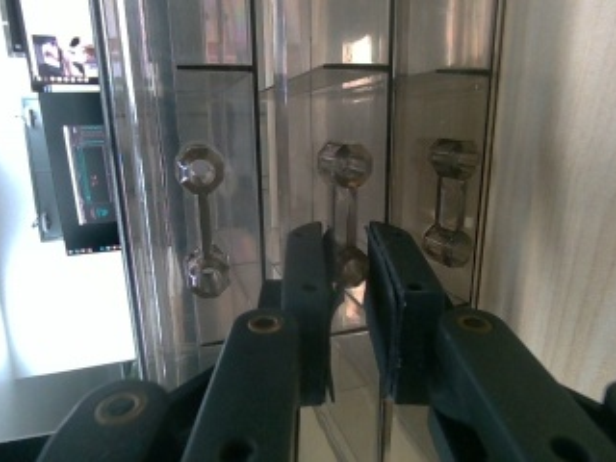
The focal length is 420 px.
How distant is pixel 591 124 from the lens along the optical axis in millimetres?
94

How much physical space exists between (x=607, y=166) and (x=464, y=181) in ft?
0.116

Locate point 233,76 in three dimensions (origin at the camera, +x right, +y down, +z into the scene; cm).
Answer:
(-1.8, -3.7, 9.9)

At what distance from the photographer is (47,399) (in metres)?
3.515

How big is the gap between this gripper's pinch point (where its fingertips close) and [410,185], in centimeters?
2.6

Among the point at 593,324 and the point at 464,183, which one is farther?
the point at 464,183

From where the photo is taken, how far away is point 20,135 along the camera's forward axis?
10.469 feet

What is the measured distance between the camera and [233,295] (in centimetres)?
9.2

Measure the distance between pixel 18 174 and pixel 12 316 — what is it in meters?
1.145

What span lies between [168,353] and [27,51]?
161.3cm

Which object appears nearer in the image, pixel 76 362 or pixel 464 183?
pixel 464 183

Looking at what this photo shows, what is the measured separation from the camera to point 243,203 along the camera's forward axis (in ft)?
0.346

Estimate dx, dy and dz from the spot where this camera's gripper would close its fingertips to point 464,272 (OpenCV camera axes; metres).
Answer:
(0.038, 0.006, 0.015)

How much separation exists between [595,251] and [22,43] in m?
1.663

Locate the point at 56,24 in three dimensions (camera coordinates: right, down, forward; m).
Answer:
(-0.799, -0.660, 1.308)

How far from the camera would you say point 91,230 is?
5.154 feet

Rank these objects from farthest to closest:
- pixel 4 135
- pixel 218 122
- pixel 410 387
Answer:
pixel 4 135 → pixel 218 122 → pixel 410 387

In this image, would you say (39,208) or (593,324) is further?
(39,208)

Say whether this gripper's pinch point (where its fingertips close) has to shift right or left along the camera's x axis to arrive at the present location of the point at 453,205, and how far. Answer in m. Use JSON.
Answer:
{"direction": "right", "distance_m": 0.033}

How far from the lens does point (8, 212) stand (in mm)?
3221

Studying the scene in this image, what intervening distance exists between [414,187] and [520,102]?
0.037m

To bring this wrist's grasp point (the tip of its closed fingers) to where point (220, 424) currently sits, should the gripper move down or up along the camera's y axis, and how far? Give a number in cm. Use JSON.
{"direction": "down", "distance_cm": 1.7}

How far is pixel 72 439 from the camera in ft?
0.167

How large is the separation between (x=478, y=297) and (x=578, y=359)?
32mm

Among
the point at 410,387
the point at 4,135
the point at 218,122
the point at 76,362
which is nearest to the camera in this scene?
the point at 410,387

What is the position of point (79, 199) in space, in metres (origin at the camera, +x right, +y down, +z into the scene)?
(-0.843, -0.117, 1.527)

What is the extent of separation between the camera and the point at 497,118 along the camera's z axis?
0.120 meters
